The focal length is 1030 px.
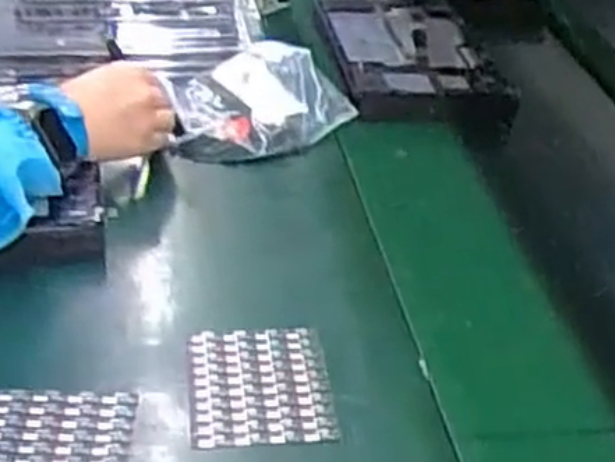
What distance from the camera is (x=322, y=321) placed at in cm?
70.6

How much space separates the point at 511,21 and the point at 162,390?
72.4cm

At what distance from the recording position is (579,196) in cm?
90.1

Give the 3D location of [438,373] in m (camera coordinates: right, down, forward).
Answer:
(0.085, 0.092, 0.662)

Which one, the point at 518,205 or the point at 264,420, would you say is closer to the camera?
the point at 264,420

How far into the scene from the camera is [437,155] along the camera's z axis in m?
0.907

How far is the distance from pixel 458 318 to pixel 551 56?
51.2 centimetres

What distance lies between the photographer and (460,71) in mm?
1002

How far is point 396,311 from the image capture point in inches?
28.32

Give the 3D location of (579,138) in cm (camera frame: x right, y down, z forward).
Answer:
(25.3, -8.6, 95.8)

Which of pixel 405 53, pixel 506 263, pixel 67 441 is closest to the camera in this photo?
pixel 67 441

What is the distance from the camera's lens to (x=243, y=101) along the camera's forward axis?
2.921ft

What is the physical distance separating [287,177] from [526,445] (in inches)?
13.24

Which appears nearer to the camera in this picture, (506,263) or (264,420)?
(264,420)

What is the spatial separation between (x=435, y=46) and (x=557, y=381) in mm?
487

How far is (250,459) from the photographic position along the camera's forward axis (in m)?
0.575

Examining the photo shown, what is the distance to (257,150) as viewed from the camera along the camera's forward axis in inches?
33.13

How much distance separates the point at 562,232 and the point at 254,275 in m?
0.278

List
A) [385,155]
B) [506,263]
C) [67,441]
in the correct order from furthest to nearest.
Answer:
[385,155] → [506,263] → [67,441]

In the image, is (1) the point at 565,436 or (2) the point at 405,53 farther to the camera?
(2) the point at 405,53

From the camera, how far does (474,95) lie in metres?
0.983

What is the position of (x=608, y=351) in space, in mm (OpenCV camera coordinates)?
(205, 82, 696)

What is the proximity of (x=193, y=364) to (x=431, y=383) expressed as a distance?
0.151m
